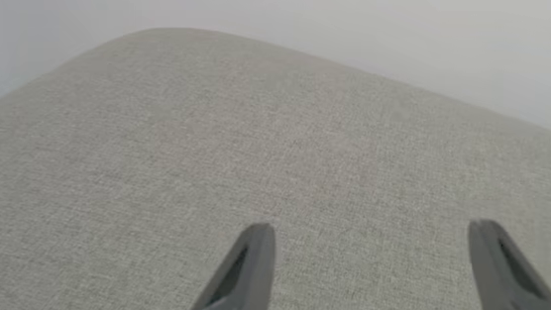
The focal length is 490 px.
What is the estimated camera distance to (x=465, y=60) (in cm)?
55.6

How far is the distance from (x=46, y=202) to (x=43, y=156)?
0.137 ft

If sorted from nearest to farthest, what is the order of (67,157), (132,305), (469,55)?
(132,305)
(67,157)
(469,55)

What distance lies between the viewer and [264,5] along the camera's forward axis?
599 mm

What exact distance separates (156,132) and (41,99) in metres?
0.085

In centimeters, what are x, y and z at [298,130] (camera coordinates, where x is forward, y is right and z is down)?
(33.7, 1.6, -1.7)

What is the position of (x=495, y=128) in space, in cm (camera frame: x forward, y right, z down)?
(36.8, 17.6, -2.2)

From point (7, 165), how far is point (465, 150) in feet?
0.920

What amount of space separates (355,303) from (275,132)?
14.3 cm

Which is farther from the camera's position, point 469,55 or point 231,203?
point 469,55

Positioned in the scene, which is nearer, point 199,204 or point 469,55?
point 199,204

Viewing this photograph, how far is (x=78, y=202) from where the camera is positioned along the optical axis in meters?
0.268

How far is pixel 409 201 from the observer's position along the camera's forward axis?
0.924 ft

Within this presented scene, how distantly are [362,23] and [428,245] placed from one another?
0.380 m

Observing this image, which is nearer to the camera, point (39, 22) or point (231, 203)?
point (231, 203)

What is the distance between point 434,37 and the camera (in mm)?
554

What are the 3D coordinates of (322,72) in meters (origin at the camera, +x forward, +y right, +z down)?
(0.420, 0.041, -0.070)

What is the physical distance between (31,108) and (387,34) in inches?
15.02

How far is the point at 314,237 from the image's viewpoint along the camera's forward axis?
25.5 centimetres

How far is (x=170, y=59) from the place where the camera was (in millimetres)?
413

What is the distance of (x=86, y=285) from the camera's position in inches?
8.93

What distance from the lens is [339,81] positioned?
409 mm

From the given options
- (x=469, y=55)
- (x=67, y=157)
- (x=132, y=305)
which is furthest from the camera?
(x=469, y=55)
